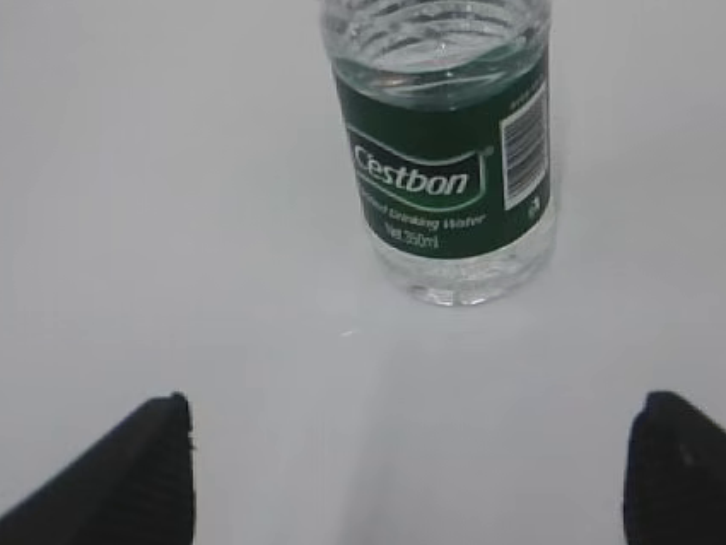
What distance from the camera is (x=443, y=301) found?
256mm

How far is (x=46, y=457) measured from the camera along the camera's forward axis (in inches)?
9.86

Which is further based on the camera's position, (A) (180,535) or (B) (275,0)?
(B) (275,0)

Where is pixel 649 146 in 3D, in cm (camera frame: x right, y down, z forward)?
(10.3, -4.5, 29.4)

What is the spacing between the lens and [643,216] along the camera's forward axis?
0.890ft

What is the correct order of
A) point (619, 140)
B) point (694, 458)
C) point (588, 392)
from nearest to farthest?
point (694, 458) → point (588, 392) → point (619, 140)

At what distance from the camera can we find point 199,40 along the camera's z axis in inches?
15.84

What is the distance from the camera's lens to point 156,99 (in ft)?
1.22

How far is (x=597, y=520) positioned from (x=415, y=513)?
0.147 feet

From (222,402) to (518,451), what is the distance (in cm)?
8.8

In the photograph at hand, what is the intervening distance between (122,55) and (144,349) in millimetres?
190

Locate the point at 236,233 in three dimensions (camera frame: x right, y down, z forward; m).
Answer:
(-0.045, -0.014, 0.302)

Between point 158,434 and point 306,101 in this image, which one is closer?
point 158,434

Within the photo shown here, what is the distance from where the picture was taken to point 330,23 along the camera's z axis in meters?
0.21

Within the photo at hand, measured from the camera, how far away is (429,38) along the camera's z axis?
0.636ft

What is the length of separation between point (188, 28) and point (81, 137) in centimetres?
8.6

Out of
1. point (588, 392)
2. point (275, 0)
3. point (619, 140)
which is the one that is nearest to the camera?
point (588, 392)

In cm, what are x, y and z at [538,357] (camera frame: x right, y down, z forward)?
(5.1, 2.5, 24.1)

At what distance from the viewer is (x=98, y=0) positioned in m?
0.45

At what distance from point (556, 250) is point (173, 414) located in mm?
181

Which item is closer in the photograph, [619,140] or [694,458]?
[694,458]

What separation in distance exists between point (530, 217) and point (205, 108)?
17.7 cm

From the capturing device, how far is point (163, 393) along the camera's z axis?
0.847 feet
